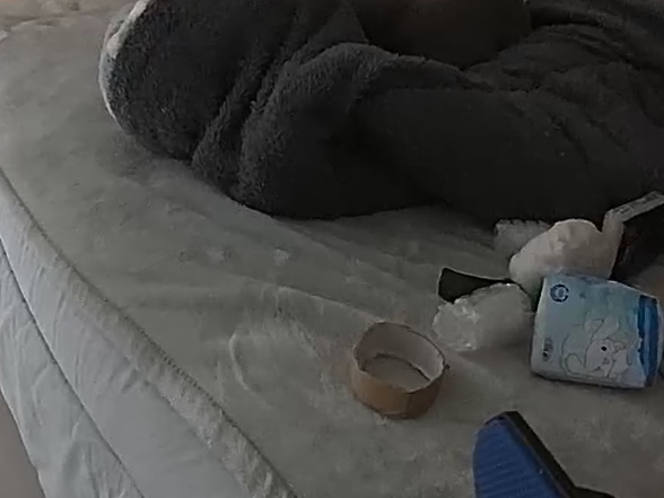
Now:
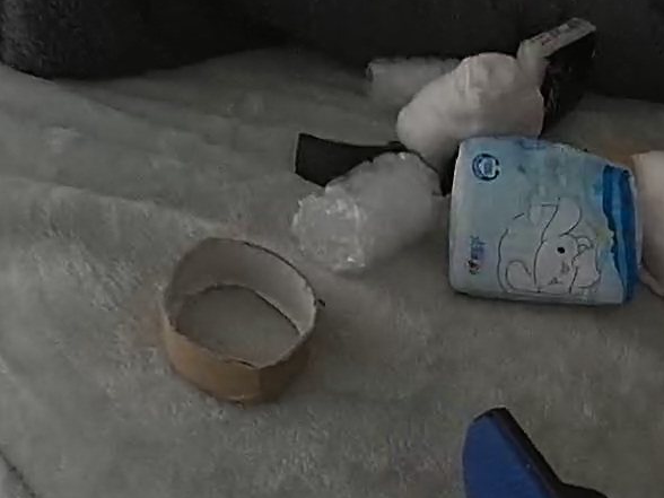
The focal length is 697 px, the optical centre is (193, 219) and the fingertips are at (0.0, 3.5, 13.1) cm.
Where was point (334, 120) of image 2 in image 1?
[468, 261]
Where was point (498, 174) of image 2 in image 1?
[567, 298]
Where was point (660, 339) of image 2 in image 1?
out of view
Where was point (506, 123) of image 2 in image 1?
[579, 266]
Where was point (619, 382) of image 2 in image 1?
[632, 432]
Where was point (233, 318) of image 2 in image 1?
[392, 371]
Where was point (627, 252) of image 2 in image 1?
[650, 353]
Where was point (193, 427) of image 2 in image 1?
[365, 425]
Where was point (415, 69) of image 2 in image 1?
[526, 228]
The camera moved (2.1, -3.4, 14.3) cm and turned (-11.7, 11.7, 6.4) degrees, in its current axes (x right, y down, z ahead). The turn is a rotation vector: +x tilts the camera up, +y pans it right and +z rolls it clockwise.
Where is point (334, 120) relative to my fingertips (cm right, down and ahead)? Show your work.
Match in image 1: (468, 261)
Lens distortion: too large to triangulate
Estimated depth ≈ 34.8 cm
Right of the camera ≈ 7.2 cm
Down from the camera ≈ -5.0 cm
Offset = (right, down, depth) - fingertips = (7.2, -5.0, 34.8) - (0.0, 3.5, 13.1) = (7.2, -8.5, 21.7) cm
If I closed now, would that point be between the fingertips? no
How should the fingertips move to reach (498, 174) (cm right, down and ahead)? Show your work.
Match in image 1: (567, 298)
Lens distortion: too large to triangulate
Estimated depth ≈ 23.6 cm
Right of the camera ≈ 11.1 cm
Down from the camera ≈ -1.6 cm
Offset = (right, down, depth) - fingertips = (11.1, -1.6, 23.6) - (0.0, 3.5, 13.1) = (11.1, -5.1, 10.5) cm
If I closed now, would that point be between the fingertips? no
